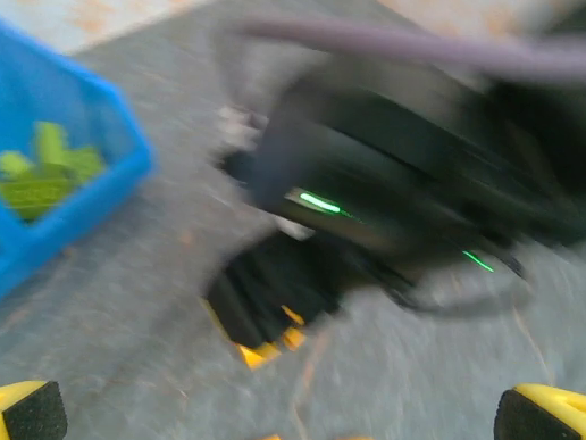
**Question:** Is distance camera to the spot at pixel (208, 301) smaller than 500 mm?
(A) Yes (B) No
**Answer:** A

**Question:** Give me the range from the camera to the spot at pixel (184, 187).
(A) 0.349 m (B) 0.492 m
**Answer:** B

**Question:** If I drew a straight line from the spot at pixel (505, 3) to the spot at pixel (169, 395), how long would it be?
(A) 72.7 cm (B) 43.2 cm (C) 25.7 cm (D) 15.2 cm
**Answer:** A

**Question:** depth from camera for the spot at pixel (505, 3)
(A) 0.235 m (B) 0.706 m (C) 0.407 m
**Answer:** B

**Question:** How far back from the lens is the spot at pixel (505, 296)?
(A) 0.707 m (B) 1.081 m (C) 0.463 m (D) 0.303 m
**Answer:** C

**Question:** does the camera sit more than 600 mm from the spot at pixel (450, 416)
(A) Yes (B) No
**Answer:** B

